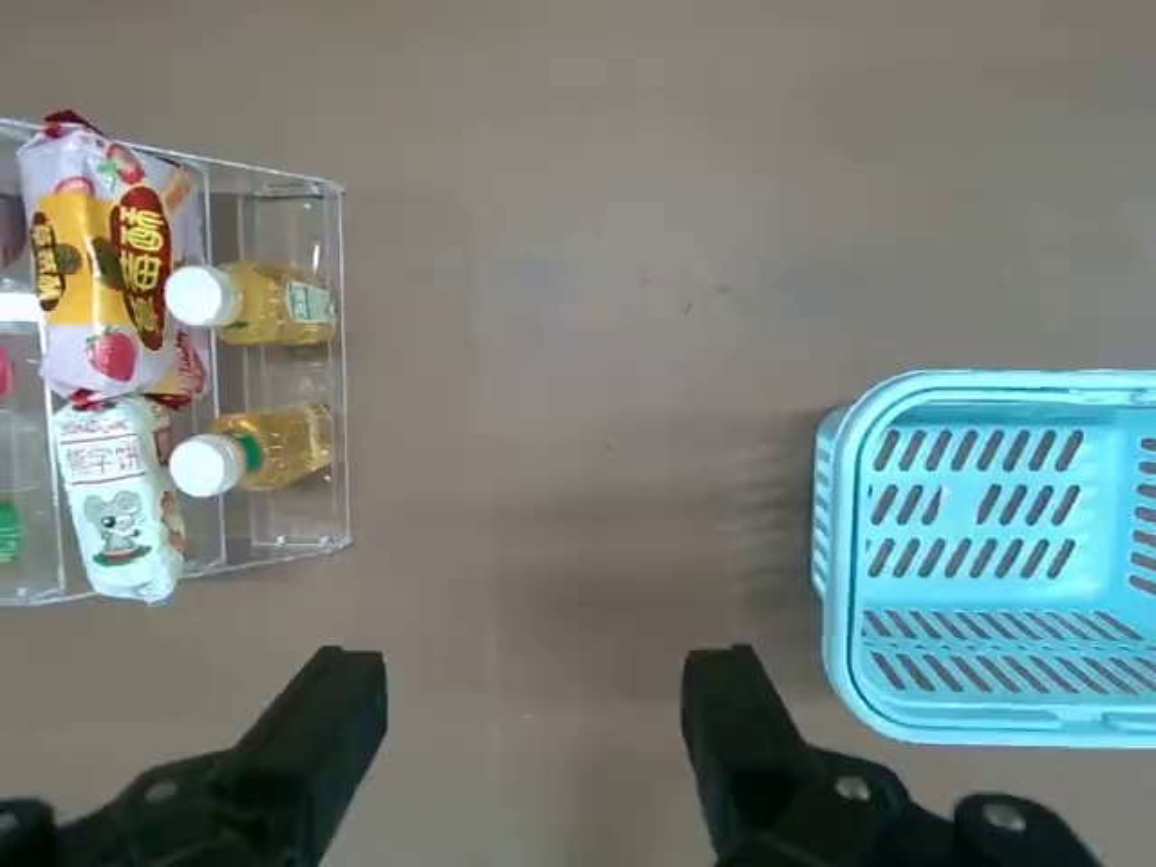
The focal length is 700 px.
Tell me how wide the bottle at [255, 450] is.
I'd say 6.0 centimeters.
